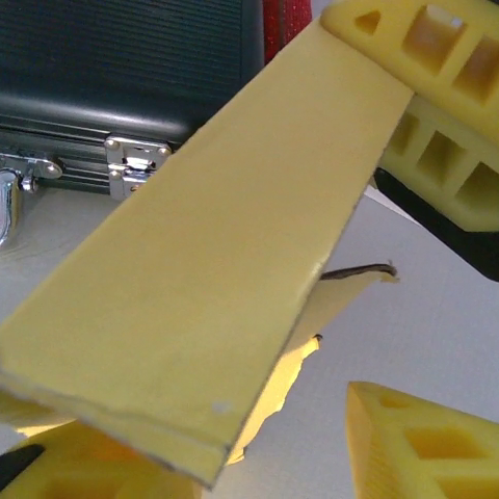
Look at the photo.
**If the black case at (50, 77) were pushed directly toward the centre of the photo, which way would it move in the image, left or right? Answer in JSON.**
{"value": "right"}

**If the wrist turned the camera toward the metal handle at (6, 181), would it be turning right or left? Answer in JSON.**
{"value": "left"}

